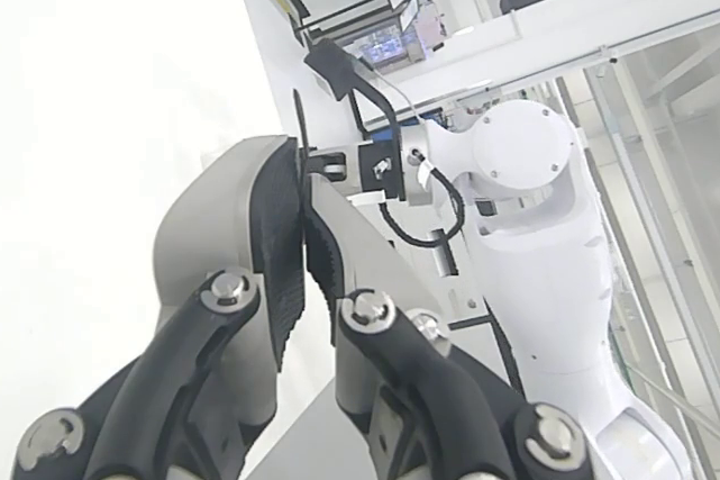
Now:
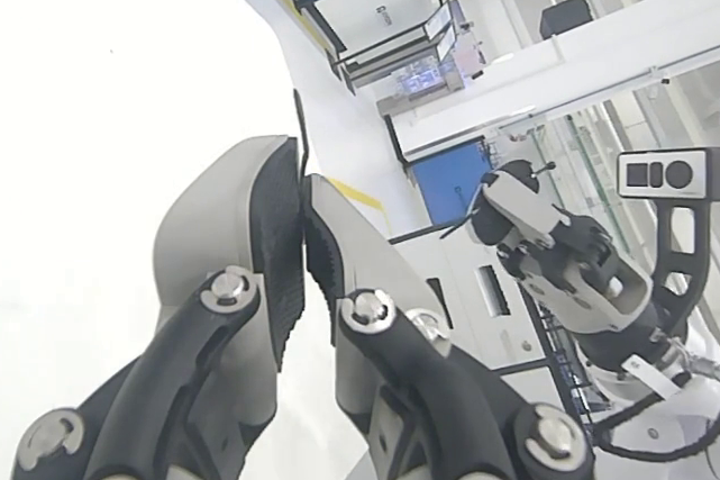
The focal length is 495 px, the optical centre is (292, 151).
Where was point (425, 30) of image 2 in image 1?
out of view
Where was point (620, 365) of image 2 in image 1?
moved
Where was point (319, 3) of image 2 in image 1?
out of view
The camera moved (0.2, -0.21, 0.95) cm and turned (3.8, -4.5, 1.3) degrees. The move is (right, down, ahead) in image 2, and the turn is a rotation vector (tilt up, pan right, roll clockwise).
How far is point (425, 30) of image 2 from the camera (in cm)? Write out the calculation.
In image 1: out of view, so can't triangulate
Depth by eye ≈ 308.8 cm
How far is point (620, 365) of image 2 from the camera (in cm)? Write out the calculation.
In image 1: it moved, so can't triangulate
Depth by eye ≈ 29.8 cm
